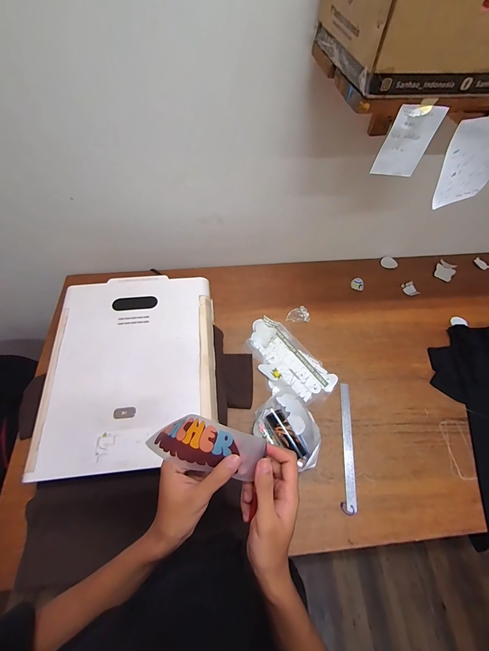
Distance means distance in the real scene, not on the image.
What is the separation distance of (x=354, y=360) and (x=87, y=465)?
2.554ft

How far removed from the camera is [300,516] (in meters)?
0.719

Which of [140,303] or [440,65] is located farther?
[140,303]

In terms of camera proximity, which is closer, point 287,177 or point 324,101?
point 324,101

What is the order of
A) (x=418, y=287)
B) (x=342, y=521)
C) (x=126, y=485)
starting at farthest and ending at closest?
(x=418, y=287) > (x=342, y=521) > (x=126, y=485)

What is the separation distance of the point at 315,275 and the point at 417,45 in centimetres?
75.6

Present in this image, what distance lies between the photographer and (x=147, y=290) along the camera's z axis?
0.832m

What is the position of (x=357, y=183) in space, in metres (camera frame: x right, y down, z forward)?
(0.357, -0.447, 0.912)

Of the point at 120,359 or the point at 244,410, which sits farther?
the point at 244,410

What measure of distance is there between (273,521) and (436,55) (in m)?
0.611

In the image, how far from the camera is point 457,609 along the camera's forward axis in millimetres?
1258

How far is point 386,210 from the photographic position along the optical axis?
3.246 ft

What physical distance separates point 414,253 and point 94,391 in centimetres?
123.2

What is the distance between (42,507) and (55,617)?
0.400 metres

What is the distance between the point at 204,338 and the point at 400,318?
2.291ft

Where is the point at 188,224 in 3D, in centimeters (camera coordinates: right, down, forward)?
(-20.3, -36.3, 104.0)

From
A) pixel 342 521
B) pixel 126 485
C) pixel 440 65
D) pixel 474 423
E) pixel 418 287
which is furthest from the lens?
pixel 418 287

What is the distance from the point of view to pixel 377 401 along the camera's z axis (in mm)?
865

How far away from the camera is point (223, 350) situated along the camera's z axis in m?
0.917

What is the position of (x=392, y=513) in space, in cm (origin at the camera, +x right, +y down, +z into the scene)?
(37.4, 47.3, 72.9)

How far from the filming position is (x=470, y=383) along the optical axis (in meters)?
0.892

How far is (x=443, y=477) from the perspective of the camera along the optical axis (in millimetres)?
771

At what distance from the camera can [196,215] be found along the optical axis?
1.022 m
